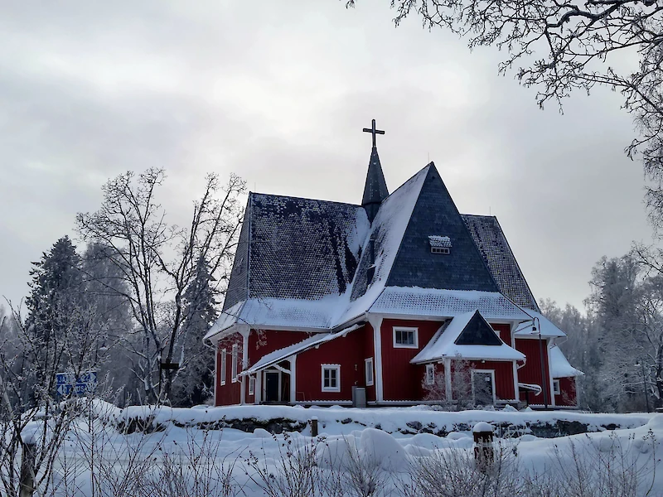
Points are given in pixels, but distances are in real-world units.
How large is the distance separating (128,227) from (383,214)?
1309 centimetres

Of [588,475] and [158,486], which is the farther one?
[588,475]

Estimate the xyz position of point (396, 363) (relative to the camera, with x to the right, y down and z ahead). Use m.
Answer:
(2.58, 4.56, 25.48)

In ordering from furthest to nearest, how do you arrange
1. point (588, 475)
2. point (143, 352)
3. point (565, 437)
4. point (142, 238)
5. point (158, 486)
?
point (143, 352)
point (142, 238)
point (565, 437)
point (588, 475)
point (158, 486)

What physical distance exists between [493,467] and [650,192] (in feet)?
43.8

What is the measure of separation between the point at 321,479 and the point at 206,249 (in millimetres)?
19074

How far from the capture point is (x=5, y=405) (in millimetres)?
6043

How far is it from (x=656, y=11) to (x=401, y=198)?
20.9 metres

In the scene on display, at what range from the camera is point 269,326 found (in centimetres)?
2714

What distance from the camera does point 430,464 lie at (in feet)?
25.3

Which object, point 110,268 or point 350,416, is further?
point 110,268

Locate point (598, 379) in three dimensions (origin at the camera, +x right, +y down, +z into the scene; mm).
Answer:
(20245, 9950, 48594)

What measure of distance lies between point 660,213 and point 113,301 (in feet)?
124

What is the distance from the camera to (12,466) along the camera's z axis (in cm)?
582

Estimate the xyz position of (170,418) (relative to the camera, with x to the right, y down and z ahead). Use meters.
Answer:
(-3.19, 3.37, 12.68)

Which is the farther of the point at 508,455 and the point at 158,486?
the point at 508,455

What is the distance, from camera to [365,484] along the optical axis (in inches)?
285

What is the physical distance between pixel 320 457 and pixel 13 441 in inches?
161

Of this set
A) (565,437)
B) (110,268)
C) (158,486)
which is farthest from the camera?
(110,268)

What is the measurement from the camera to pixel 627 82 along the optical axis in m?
11.2

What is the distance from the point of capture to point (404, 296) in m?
25.8

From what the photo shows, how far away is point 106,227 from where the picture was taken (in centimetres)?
2405

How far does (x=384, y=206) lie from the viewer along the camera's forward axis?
108 feet
